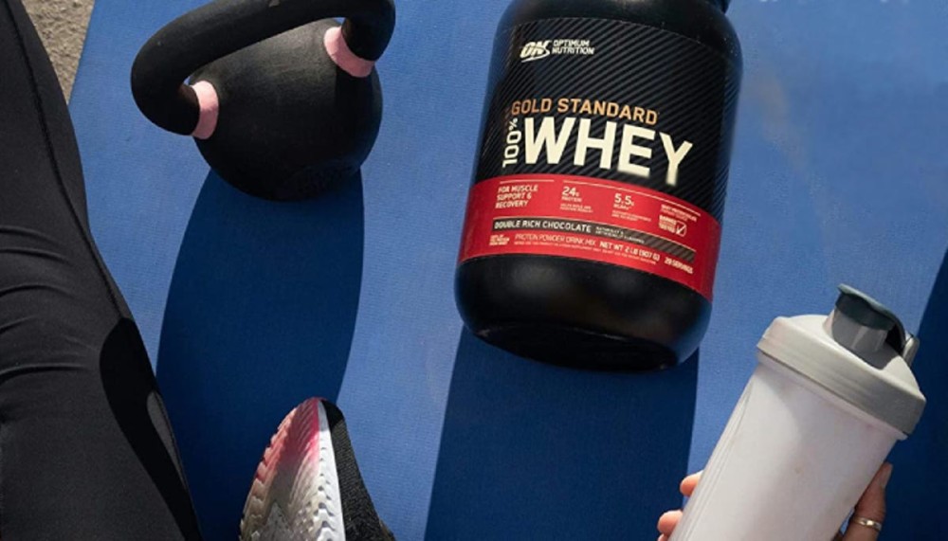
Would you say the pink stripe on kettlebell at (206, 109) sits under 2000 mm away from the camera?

Yes.

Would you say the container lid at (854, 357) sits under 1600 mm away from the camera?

Yes.

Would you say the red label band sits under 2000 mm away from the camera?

Yes.

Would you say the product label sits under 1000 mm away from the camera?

Yes.

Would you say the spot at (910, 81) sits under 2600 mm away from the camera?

Yes.

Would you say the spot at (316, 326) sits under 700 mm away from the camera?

No.

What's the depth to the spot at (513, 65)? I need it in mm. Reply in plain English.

The spot at (513, 65) sits 887 mm from the camera.

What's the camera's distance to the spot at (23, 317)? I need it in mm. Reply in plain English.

The distance from the camera to the spot at (23, 317) is 999 mm.

